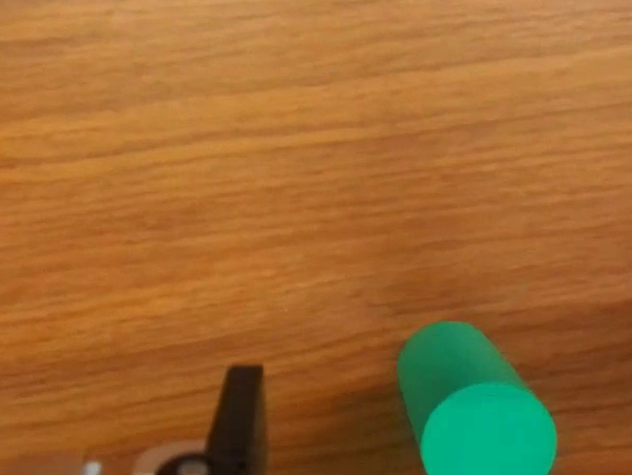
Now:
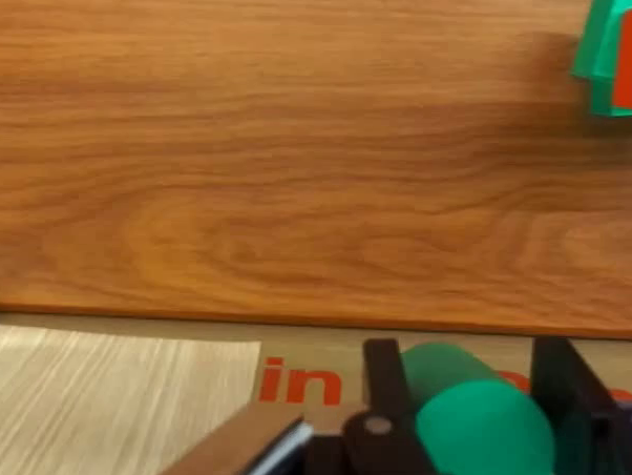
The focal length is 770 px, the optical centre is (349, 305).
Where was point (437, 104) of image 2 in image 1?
[611, 305]
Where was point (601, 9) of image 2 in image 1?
out of view
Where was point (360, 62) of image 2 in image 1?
[500, 268]
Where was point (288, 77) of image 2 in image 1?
[404, 302]
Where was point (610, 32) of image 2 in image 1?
out of view
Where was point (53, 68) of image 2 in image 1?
[84, 343]
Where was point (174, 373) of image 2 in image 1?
out of view
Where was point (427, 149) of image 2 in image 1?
[606, 365]
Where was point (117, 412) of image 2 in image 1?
out of view
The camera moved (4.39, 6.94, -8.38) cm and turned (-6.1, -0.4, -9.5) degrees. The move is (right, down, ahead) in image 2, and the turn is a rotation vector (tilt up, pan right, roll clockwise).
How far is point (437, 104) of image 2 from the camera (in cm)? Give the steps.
Same point in image 1: (611, 305)
Lens distortion: small
Corrected for the turn = (611, 305) rotated by (6.1, 0.4, 9.5) degrees = (621, 267)
Disparity in x = 621 - 437 = 184 px
Pixels from centre = 621 - 349 = 272 px
Depth = (focal length × move right - pixels from centre × move ahead) / disparity = (770 × 4.39 - 272 × (-8.38)) / 184 = (3380.3 - (-2279.36)) / 184 = 5659.66 / 184 = 30.8 cm
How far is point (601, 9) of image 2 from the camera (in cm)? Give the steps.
Same point in image 1: out of view, so can't triangulate
Depth by eye ≈ 25.3 cm
